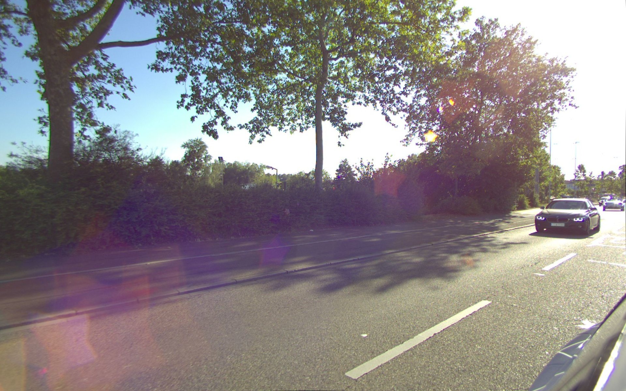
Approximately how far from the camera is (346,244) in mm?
9286

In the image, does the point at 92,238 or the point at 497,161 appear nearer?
the point at 92,238

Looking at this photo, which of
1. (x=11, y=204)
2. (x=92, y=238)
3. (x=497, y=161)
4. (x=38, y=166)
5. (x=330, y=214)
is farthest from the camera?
(x=497, y=161)

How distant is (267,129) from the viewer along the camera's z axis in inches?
640

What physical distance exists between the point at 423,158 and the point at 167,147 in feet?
88.1

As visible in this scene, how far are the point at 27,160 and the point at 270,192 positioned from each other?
6.76 metres

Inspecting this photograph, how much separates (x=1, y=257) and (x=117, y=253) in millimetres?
2078

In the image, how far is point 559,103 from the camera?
2341 centimetres

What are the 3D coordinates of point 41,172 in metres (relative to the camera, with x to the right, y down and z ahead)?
(-7.16, -0.51, 8.66)

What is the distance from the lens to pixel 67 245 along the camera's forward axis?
7328 mm

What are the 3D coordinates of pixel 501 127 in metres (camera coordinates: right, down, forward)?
(14.37, -4.58, 24.12)

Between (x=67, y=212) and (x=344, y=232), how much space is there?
8107 millimetres

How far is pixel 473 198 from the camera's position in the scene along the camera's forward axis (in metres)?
22.5

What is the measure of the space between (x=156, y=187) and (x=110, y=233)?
6.56ft

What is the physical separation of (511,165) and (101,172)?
27.3 meters

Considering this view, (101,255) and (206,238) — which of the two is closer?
(101,255)

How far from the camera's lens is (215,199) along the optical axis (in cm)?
1015

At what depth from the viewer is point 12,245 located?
6.76 meters

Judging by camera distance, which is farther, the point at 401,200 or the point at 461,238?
the point at 401,200

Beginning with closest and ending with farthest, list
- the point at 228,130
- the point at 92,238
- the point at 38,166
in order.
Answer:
the point at 92,238 < the point at 38,166 < the point at 228,130

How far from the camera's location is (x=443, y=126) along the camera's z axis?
26674mm

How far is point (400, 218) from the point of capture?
16619 millimetres

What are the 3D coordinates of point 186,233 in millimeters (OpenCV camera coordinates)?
(-3448, 1143, 9131)
